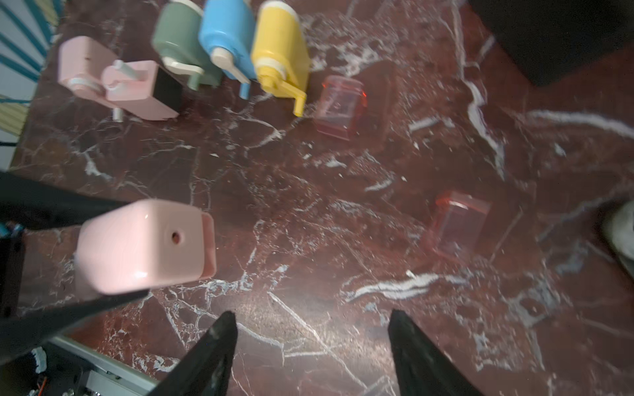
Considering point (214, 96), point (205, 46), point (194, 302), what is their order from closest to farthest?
point (205, 46), point (194, 302), point (214, 96)

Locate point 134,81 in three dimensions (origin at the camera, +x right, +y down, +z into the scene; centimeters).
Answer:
(-23.6, -14.2, 29.7)

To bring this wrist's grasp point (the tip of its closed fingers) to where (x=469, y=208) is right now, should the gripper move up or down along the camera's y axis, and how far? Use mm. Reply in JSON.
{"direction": "up", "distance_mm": 40}

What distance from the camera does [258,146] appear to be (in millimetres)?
317

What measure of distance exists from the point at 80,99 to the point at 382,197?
0.578 metres

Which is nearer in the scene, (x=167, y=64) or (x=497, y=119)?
(x=497, y=119)

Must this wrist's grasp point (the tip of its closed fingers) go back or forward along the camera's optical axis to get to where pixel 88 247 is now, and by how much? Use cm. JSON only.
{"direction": "forward", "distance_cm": 5.2}

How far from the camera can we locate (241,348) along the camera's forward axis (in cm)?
27.9

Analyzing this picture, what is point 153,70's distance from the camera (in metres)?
0.301

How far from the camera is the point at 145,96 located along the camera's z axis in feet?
0.979

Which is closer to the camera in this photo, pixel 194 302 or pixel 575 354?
pixel 575 354

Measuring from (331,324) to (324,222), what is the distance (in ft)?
0.364

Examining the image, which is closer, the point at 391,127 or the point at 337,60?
the point at 391,127

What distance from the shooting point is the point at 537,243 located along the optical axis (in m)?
0.225

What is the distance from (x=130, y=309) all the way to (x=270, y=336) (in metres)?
0.222

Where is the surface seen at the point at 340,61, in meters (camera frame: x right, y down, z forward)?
(0.041, -0.171, 0.307)

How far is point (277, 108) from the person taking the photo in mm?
320

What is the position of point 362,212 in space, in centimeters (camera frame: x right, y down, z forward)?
(6.2, 2.0, 27.0)

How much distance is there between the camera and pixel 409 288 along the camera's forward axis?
245 mm

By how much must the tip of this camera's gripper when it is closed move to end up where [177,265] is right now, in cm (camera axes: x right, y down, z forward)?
(-9.0, -0.7, 5.4)

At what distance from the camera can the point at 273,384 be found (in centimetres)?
26.3

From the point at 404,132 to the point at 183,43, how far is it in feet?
0.969

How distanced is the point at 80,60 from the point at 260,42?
0.953ft

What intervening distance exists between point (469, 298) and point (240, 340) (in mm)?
268

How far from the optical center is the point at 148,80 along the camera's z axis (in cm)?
29.9

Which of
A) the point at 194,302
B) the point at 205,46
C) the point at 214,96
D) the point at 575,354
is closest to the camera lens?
the point at 575,354

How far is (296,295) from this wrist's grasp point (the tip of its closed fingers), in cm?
19.0
